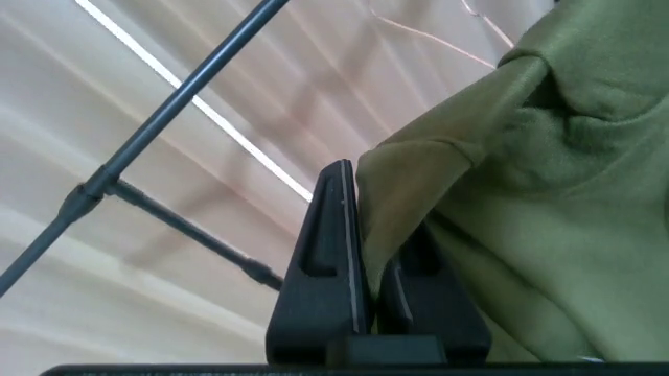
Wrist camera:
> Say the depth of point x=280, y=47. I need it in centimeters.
71.2 cm
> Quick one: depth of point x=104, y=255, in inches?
29.4 in
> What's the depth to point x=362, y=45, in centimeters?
78.2 cm
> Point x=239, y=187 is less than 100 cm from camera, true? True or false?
true
